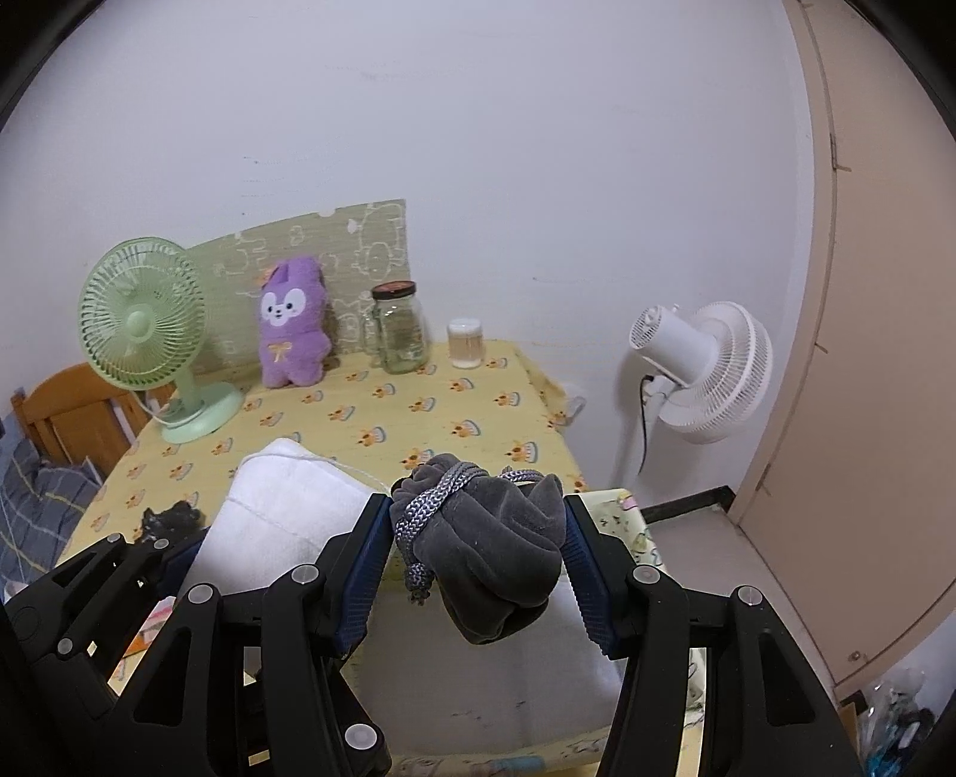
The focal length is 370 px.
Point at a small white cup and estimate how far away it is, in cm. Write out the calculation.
Location: (464, 342)
Opposite edges: (464, 318), (468, 368)
Apparent size = √((468 − 464)² + (368 − 318)²) = 50 px
Physical size ≈ 8.1 cm
Depth = focal length × physical size / apparent size = 370 × 8.1 / 50 = 59.9 cm
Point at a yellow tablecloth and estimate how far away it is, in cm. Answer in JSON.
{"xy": [382, 419], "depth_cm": 47.7}
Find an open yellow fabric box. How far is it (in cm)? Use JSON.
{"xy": [621, 508], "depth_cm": 21.1}
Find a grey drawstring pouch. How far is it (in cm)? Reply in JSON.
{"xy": [496, 556], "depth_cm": 9.0}
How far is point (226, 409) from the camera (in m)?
0.504
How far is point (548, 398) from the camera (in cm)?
74.7
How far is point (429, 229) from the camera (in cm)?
58.1
